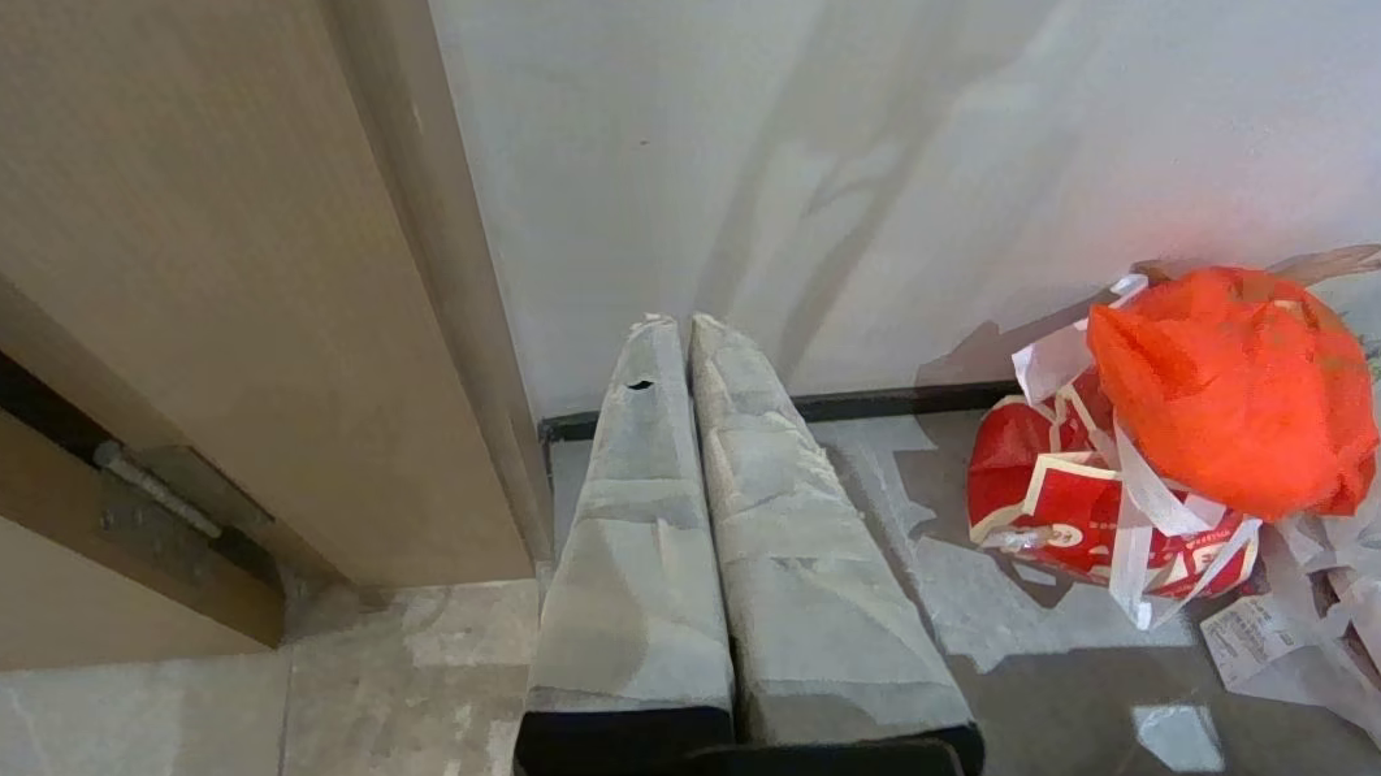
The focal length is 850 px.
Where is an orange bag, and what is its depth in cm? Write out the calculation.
Position in the image: (1229, 359)
Edges: (1200, 269), (1278, 517)
Span in pixels = sqrt((1278 - 1200)^2 + (517 - 269)^2) = 260 px
Actual span ≈ 19.6 cm
Distance = focal length * actual span / span in pixels = 850 * 19.6 / 260 = 64.1 cm
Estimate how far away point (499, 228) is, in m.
0.61
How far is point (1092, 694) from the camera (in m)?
0.79
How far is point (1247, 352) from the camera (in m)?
0.60
